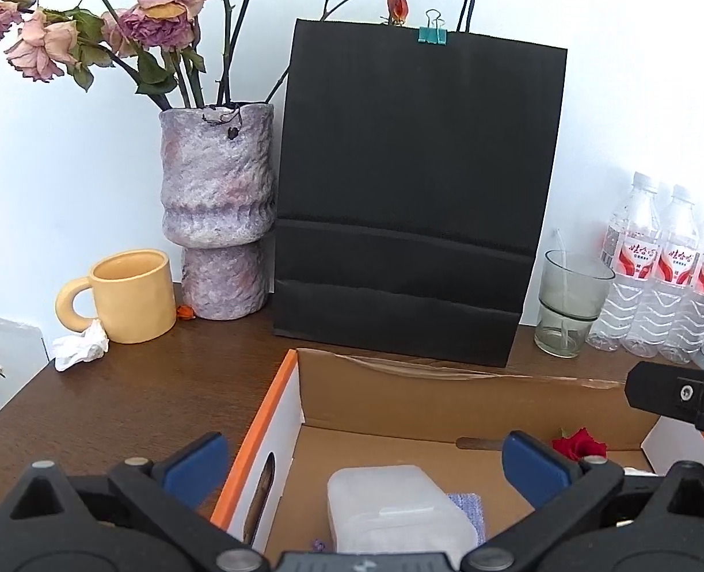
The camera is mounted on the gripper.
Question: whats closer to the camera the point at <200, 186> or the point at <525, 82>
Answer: Between the point at <200, 186> and the point at <525, 82>, the lens is nearest to the point at <525, 82>.

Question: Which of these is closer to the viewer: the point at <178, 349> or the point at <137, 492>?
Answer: In the depth comparison of the point at <178, 349> and the point at <137, 492>, the closer one is the point at <137, 492>.

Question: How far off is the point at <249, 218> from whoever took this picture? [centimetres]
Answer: The distance between the lens and the point at <249, 218> is 44.1 cm.

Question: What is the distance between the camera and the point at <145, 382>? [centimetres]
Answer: From the viewpoint of this photo, the point at <145, 382> is 37.2 cm away.

